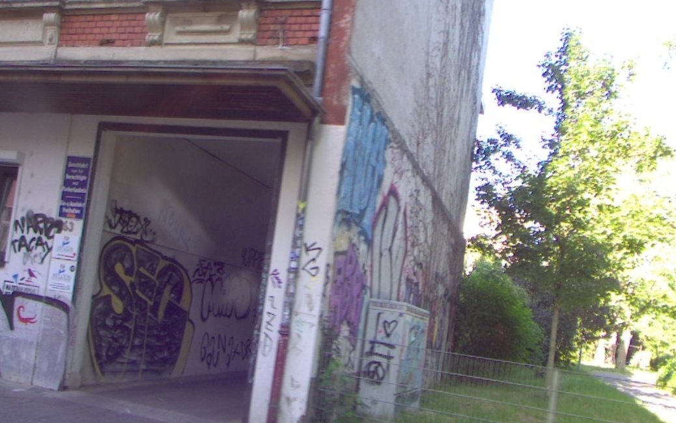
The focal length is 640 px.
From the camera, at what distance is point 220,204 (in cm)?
1133

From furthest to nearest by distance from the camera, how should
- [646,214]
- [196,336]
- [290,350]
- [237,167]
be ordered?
[646,214]
[237,167]
[196,336]
[290,350]

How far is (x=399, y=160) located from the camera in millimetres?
9765

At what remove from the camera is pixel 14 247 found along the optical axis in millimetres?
8285

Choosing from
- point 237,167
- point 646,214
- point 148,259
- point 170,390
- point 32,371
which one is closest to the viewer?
point 32,371

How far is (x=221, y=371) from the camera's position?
1175 cm

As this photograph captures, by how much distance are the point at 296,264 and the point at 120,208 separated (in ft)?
10.00

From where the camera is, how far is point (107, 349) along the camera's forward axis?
8.57m

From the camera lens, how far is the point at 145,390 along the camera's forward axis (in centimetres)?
865

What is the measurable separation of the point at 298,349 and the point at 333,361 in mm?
423

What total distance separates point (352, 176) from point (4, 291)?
479 cm

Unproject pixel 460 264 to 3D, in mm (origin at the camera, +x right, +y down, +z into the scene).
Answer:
(3297, 1397, 17476)

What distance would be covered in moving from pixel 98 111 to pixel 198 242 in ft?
10.4

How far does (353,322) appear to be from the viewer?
817 centimetres

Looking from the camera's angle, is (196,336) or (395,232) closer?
(395,232)

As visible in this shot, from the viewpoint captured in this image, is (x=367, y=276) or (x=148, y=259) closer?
(x=367, y=276)

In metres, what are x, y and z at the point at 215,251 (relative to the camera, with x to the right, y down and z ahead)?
(-2.17, 0.69, 11.24)

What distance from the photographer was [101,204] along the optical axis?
8276mm

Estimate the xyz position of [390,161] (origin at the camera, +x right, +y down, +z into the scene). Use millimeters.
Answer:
(724, -652, 9183)

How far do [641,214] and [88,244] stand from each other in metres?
13.1

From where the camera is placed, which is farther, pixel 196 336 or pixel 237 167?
pixel 237 167

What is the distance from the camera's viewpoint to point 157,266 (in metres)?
9.62

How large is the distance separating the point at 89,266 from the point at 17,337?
1.32 m
